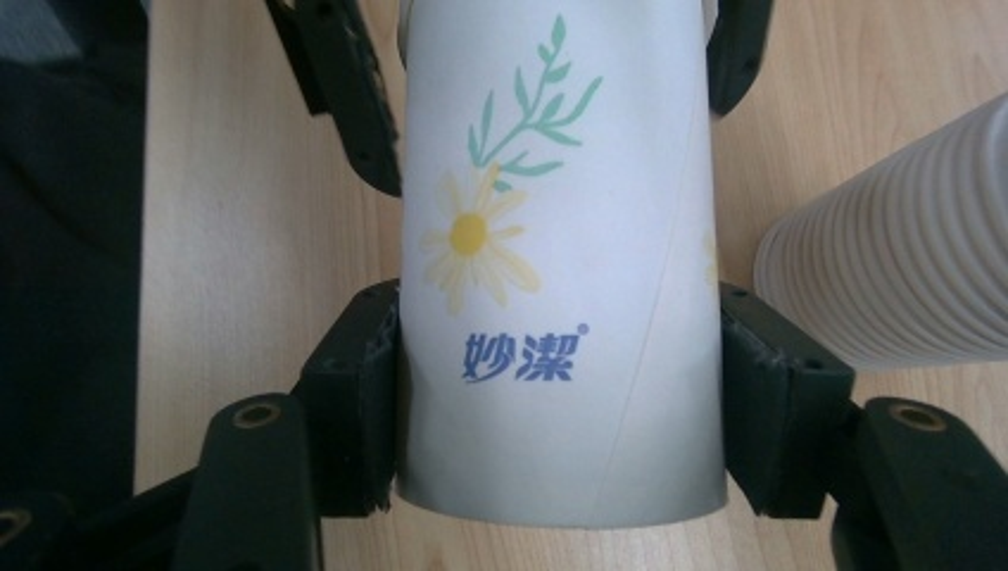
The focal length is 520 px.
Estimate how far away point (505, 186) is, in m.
0.073
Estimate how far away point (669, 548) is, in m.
0.190
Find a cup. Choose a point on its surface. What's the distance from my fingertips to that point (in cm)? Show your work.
Where the fingertips would meet: pixel (543, 315), depth ≈ 11.2 cm
Cup: pixel (559, 296), depth ≈ 7.2 cm
Forward = object depth − fingertip depth = 7.2 − 11.2 = -4.0 cm
Right of the fingertips ≈ -0.1 cm
Down from the fingertips ≈ -0.5 cm
Total distance = √(forward² + right² + down²) = √((-4.0)² + (-0.1)² + (-0.5)²) = 4.0 cm
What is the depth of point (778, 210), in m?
0.227
